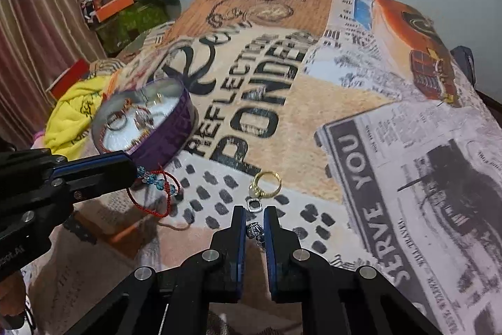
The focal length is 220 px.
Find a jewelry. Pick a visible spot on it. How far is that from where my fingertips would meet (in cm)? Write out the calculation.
Where the fingertips would meet: at (252, 220), depth ≈ 12.9 cm
Jewelry: at (256, 191), depth ≈ 15.4 cm
Forward = object depth − fingertip depth = 15.4 − 12.9 = 2.5 cm
Right of the fingertips ≈ 0.3 cm
Down from the fingertips ≈ -1.4 cm
Straight-line distance = √(forward² + right² + down²) = √(2.5² + 0.3² + (-1.4)²) = 2.9 cm
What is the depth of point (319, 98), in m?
0.17
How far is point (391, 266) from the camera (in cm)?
10.9
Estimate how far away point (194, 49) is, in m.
0.25
